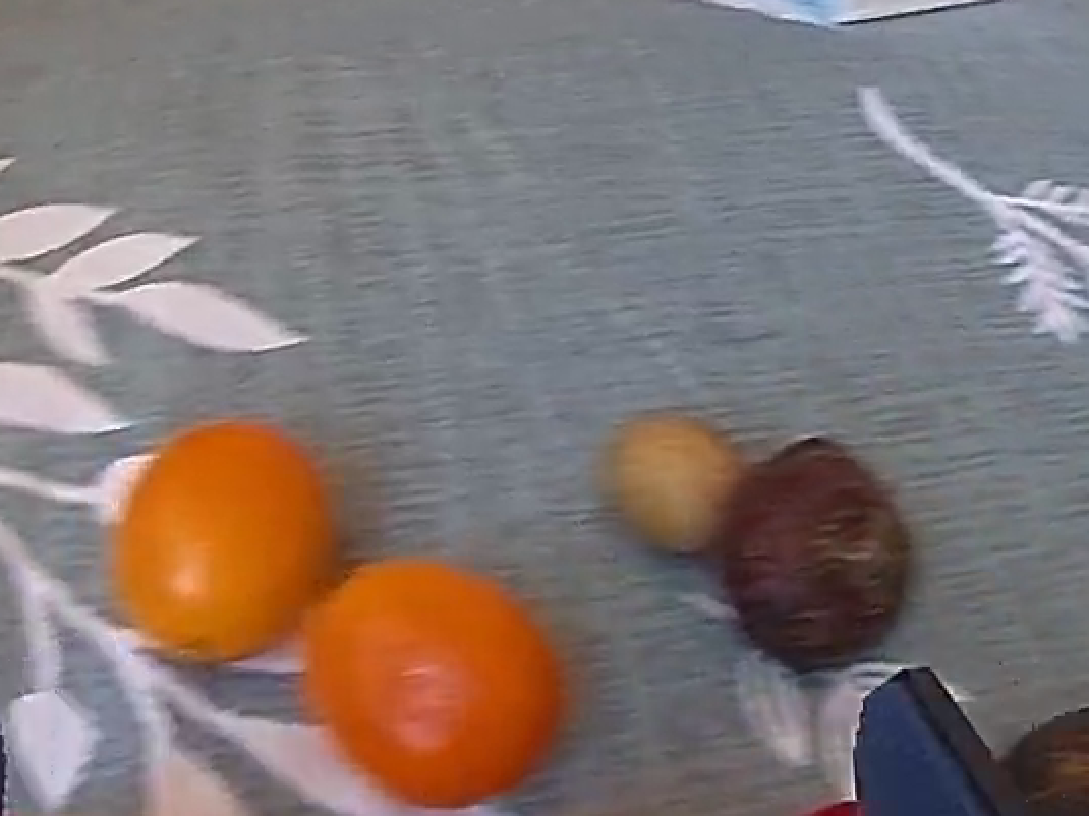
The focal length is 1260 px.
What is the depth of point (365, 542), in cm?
23.3
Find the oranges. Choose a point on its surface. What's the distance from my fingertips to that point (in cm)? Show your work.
Where the fingertips would meet: at (426, 679), depth ≈ 13.1 cm
Oranges: at (434, 674), depth ≈ 18.1 cm
Ahead = object depth - fingertip depth = 18.1 - 13.1 = 5.0 cm
Right of the fingertips ≈ 0.1 cm
Down from the fingertips ≈ 1.3 cm
Distance = sqrt(ahead^2 + right^2 + down^2) = sqrt(5.0^2 + 0.1^2 + 1.3^2) = 5.2 cm
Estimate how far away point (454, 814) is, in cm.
19.3
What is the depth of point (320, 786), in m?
0.20
